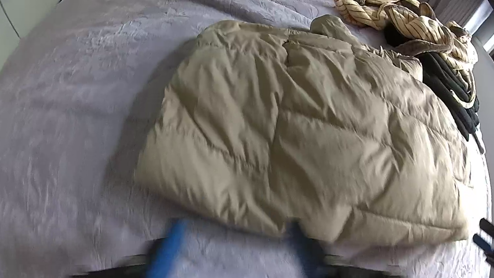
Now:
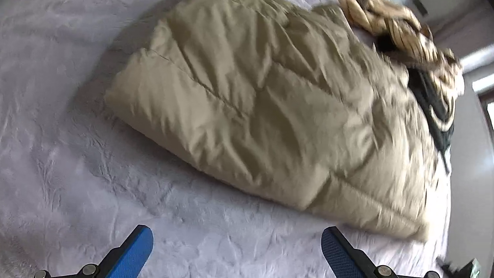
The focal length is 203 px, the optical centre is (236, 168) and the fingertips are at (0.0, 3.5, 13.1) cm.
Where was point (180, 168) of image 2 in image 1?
[213, 224]
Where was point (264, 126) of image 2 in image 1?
[282, 178]
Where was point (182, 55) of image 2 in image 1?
[194, 123]
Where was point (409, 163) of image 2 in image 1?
[435, 171]
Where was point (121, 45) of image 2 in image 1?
[138, 113]
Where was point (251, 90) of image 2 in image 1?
[264, 144]
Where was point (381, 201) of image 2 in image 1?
[410, 220]
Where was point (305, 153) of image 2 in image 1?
[324, 198]
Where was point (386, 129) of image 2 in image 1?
[405, 144]
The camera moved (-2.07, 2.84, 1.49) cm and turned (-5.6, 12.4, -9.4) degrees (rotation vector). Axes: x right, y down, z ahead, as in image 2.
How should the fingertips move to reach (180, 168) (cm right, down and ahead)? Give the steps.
Same point in image 1: (213, 224)
Lens distortion: too large to triangulate
Estimated depth: about 17.0 cm
Right of the camera = (x - centre x) * depth / focal length = (180 - 236) * 17.0 / 203 = -4.7 cm
Down from the camera = (y - centre y) * depth / focal length = (168 - 168) * 17.0 / 203 = 0.0 cm
From the fingertips = (right, down, depth) - fingertips = (-4.7, 0.0, 17.0) - (0.0, 3.5, 13.1) = (-4.7, -3.5, 3.9) cm
Between the fingers? no
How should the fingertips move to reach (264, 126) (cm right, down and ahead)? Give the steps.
Same point in image 1: (282, 178)
Lens distortion: small
Without the rotation = (282, 178) rotated by (5.6, -12.4, 9.4) degrees = (237, 162)
Parallax in y = 162 - 126 = 36 px
Pixels from centre = 162 - 168 = -6 px
Depth = (focal length * move down - pixels from centre * move ahead) / parallax = (203 * 2.84 - (-6) * 1.49) / 36 = (576.52 - (-8.94)) / 36 = 585.46 / 36 = 16.3 cm
Right of the camera: about 2.4 cm
Down from the camera: about -3.4 cm
From the fingertips = (right, down, depth) - fingertips = (2.4, -3.4, 16.3) - (0.0, 3.5, 13.1) = (2.4, -6.9, 3.2) cm
Between the fingers? no
